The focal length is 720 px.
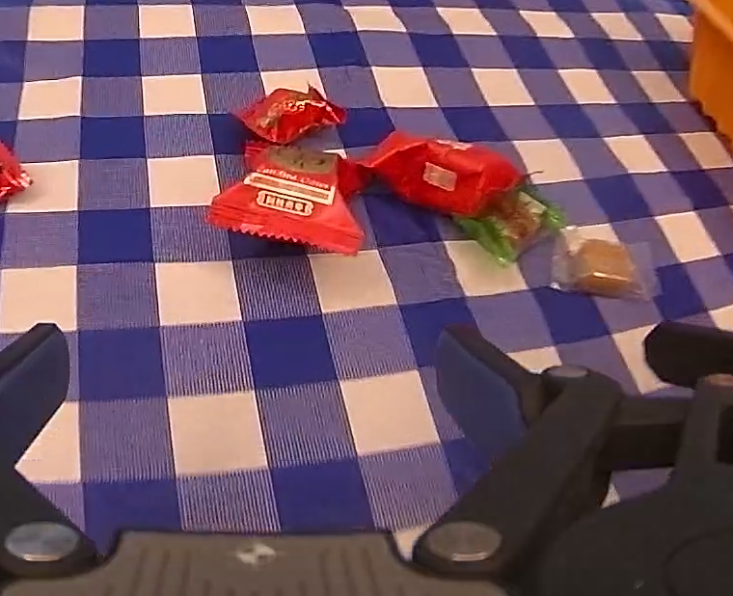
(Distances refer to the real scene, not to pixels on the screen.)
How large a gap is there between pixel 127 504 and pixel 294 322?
3.37 inches

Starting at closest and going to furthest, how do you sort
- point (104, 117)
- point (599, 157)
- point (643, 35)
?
point (104, 117) → point (599, 157) → point (643, 35)

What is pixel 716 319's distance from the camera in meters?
0.29

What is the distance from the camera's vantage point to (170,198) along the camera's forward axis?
269mm

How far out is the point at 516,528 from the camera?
69mm

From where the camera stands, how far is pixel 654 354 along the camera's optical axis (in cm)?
20.8

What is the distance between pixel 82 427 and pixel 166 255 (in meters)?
0.07

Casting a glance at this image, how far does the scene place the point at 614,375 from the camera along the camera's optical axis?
26.3 centimetres

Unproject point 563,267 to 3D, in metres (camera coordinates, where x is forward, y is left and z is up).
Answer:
(0.285, -0.080, 0.010)

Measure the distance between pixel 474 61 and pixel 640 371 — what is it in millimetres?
188

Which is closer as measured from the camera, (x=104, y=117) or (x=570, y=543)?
(x=570, y=543)

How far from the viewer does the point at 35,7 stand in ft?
1.05

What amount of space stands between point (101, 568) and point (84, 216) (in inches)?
8.65

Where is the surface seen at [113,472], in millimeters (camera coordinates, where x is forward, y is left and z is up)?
(203, 73, -54)

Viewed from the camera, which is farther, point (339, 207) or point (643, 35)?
point (643, 35)

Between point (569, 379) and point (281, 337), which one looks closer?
point (569, 379)

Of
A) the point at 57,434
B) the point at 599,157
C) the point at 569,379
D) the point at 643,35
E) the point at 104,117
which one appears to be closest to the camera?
the point at 569,379

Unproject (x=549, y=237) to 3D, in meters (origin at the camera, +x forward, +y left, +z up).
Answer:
(0.299, -0.078, 0.023)

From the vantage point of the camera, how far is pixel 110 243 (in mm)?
251

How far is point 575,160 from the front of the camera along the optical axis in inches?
13.13

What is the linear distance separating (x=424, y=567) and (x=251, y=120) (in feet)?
0.81

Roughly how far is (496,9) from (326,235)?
0.785 ft

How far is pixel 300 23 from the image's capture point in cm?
35.2
